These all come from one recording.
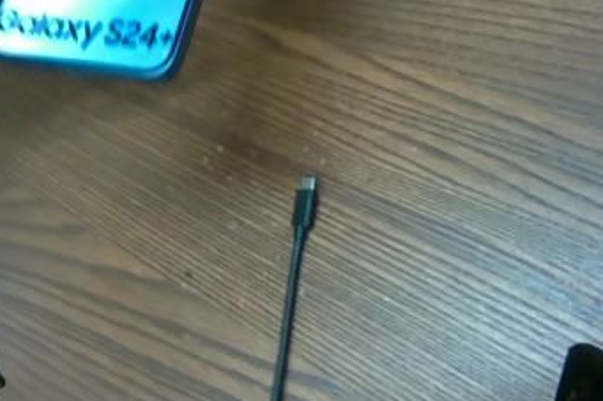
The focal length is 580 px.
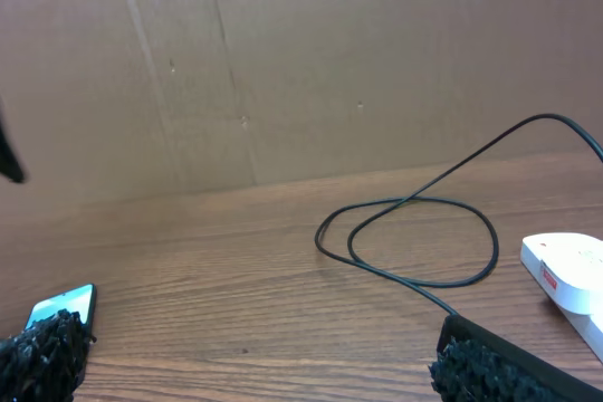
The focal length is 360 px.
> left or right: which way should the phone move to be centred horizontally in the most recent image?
right
